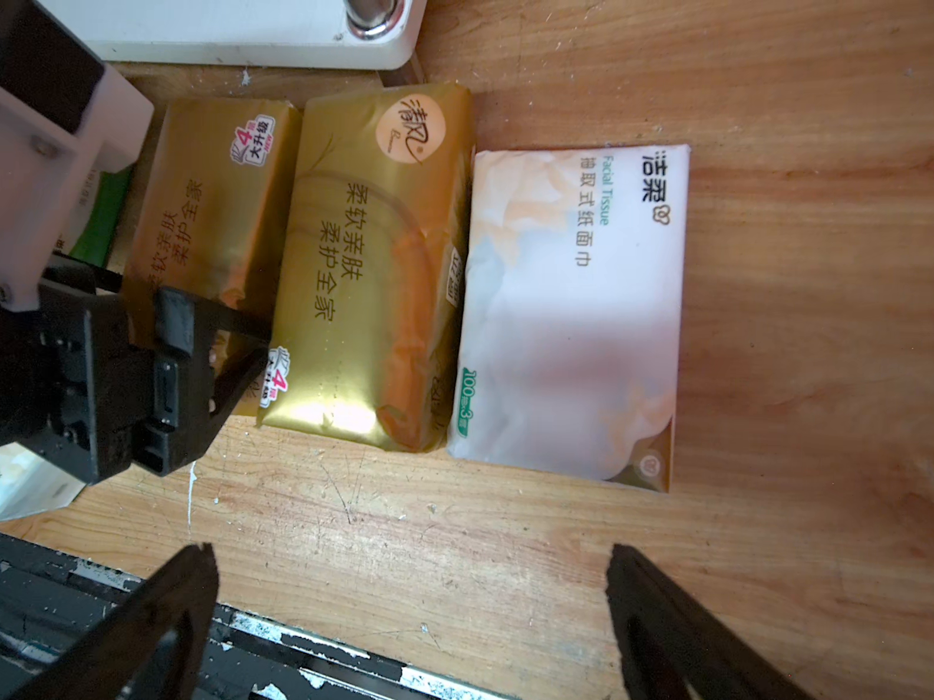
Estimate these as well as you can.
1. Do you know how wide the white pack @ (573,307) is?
The white pack @ (573,307): about 8.6 cm.
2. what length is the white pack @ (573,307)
Roughly 12.9 cm.
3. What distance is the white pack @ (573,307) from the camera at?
16.2 cm, roughly.
